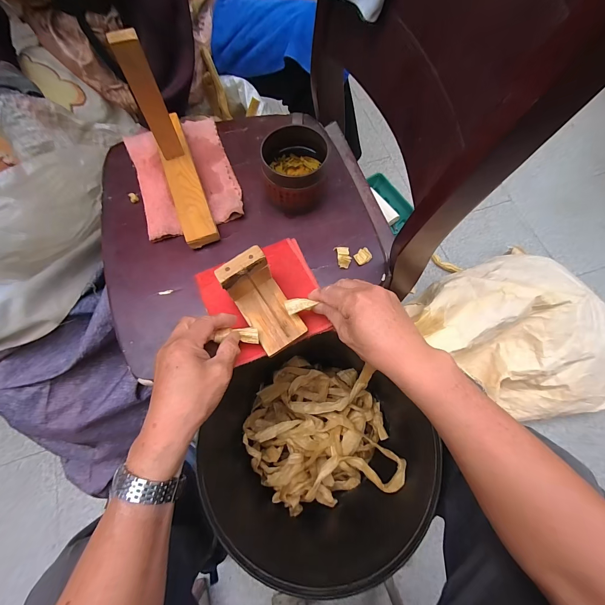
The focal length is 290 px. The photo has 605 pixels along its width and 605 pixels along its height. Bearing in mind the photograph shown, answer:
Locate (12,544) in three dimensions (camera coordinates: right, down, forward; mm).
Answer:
(-717, 599, 714)

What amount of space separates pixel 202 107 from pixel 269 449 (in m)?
0.813

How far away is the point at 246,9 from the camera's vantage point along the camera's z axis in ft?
1.957

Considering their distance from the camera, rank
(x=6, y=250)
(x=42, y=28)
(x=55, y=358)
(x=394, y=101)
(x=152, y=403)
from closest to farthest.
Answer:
1. (x=152, y=403)
2. (x=394, y=101)
3. (x=6, y=250)
4. (x=55, y=358)
5. (x=42, y=28)

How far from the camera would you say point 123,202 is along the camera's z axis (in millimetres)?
458

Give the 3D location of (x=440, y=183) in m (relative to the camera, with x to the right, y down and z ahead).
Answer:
(0.127, -0.109, 0.266)

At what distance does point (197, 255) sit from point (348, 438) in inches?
17.15

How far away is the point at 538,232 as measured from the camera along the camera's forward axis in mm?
940

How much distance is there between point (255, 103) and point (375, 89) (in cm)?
36.8

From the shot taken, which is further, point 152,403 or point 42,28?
point 42,28

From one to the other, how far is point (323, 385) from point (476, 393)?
407 millimetres

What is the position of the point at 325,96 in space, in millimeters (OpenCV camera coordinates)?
(37, -338, 474)

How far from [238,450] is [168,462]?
0.351 meters

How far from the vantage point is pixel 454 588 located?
1.025ft

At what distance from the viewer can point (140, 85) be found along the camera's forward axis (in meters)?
0.366

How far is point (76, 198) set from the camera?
1.509 feet

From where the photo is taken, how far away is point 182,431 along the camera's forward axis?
258 mm

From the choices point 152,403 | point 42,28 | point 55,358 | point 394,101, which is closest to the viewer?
point 152,403

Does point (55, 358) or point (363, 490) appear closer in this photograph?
point (55, 358)

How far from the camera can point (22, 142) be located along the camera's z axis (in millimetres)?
462

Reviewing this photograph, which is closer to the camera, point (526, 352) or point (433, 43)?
point (433, 43)

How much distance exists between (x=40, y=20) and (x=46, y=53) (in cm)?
6.9

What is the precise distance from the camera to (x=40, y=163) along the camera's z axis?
39.0cm
